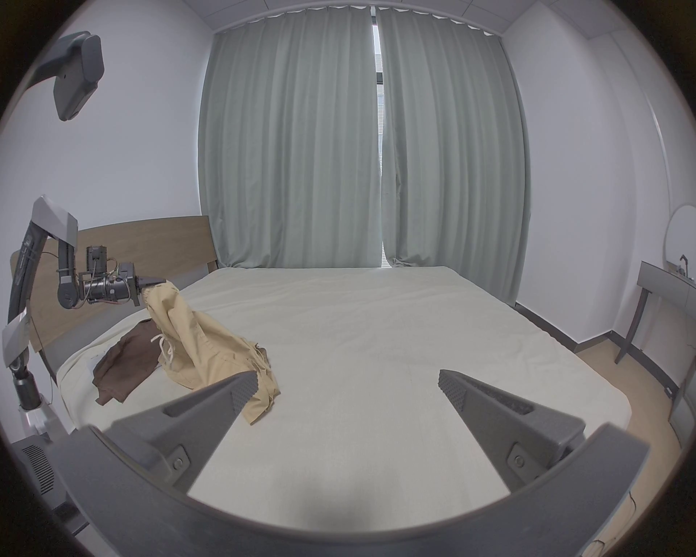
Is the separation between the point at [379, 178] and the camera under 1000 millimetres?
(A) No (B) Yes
(A) No
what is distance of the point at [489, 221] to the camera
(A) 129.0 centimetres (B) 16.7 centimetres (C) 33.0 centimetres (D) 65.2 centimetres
(A) 129.0 centimetres
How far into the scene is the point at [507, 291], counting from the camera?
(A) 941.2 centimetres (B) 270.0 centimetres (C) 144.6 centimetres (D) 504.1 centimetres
(C) 144.6 centimetres
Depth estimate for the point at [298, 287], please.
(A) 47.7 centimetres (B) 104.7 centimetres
(B) 104.7 centimetres
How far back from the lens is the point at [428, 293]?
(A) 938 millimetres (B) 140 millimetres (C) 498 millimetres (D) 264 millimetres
(A) 938 millimetres
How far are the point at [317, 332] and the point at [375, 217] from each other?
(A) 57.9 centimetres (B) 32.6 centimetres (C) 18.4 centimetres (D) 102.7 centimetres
(D) 102.7 centimetres
